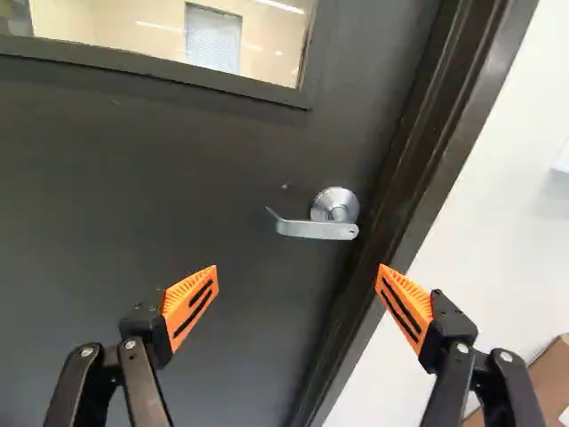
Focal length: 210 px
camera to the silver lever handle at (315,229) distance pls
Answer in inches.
11.5 inches
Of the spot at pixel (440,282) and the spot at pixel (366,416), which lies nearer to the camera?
the spot at pixel (440,282)
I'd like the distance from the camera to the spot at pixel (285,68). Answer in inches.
10.3 inches
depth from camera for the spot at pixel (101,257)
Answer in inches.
12.6 inches
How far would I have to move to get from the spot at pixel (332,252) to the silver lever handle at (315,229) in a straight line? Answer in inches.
4.6 inches
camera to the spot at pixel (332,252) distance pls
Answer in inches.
15.3 inches
